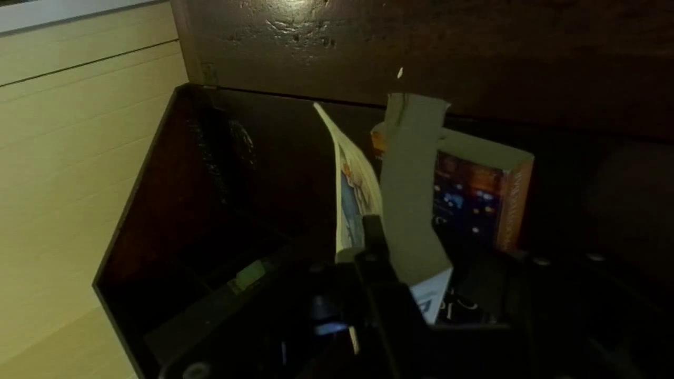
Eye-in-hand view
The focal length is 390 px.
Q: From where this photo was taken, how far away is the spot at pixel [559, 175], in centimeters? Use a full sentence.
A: From where the picture was taken, the spot at pixel [559, 175] is about 25.2 cm away.
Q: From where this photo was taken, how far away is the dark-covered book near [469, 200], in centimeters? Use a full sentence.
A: From where the picture was taken, the dark-covered book near [469, 200] is about 26.5 cm away.
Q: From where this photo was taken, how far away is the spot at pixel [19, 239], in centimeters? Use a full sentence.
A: From where the picture was taken, the spot at pixel [19, 239] is about 78.4 cm away.
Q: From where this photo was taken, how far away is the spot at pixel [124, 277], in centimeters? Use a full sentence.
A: From where the picture was taken, the spot at pixel [124, 277] is about 62.2 cm away.
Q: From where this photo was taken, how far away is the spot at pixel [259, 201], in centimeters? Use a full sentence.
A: From where the picture was taken, the spot at pixel [259, 201] is about 64.2 cm away.
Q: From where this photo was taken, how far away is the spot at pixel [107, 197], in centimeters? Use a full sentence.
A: From where the picture was taken, the spot at pixel [107, 197] is about 87.4 cm away.
